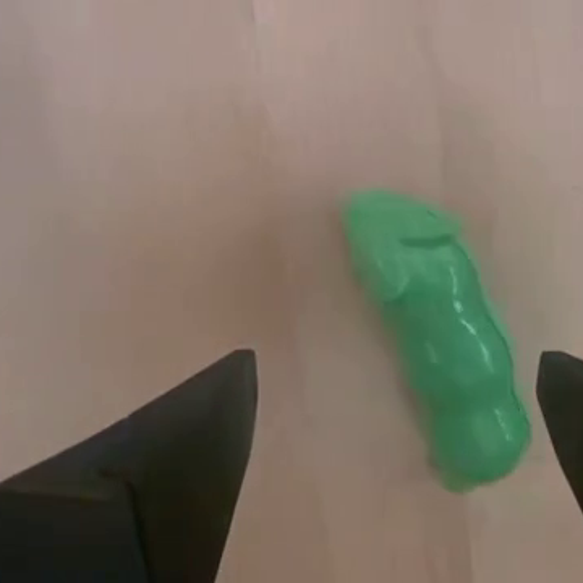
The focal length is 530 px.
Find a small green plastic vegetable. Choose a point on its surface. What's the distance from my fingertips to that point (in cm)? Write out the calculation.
Where the fingertips would meet: at (388, 379), depth ≈ 10.9 cm
Small green plastic vegetable: at (412, 258), depth ≈ 12.4 cm
Forward = object depth - fingertip depth = 12.4 - 10.9 = 1.5 cm
Right of the fingertips ≈ 0.7 cm
Down from the fingertips ≈ -2.6 cm
Distance = sqrt(forward^2 + right^2 + down^2) = sqrt(1.5^2 + 0.7^2 + (-2.6)^2) = 3.1 cm
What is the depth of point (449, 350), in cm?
12.7
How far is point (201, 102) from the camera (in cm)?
13.3
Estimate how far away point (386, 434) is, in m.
0.16
